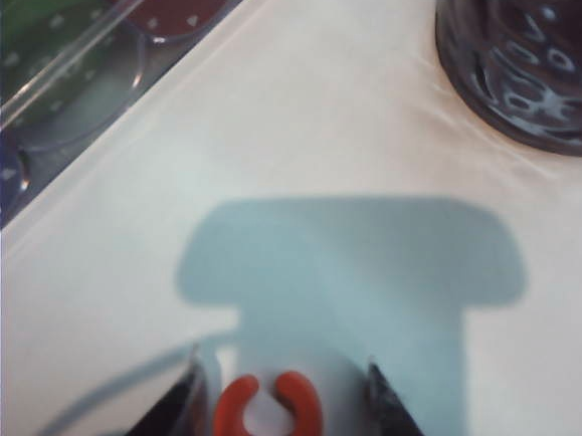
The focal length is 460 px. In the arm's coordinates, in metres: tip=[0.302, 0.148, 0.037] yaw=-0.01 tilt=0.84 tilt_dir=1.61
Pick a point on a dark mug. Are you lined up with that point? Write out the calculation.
Dark mug: pixel (539, 31)
Going straight down, the gripper lands at: (292, 366)
Offset right in the picture ≈ 0.046 m
Offset up in the picture ≈ 0.059 m
Picture right, in the arm's axes = (cos(yaw), sin(yaw)) = (cos(-0.01), sin(-0.01)) = (1.000, -0.010)
Picture up, in the arm's axes = (-sin(yaw), cos(yaw)) = (0.010, 1.000)
Move = offset right · picture right + offset up · picture up = 0.046 · (1.000, -0.010) + 0.059 · (0.010, 1.000) = (0.047, 0.059) m
New position = tip + move = (0.302, 0.148) + (0.047, 0.059) = (0.349, 0.207) m
Distance to move = √(0.047² + 0.059²) = 0.075 m
Lined up (within 0.02 m)? 0.075 ≥ 0.02, so no
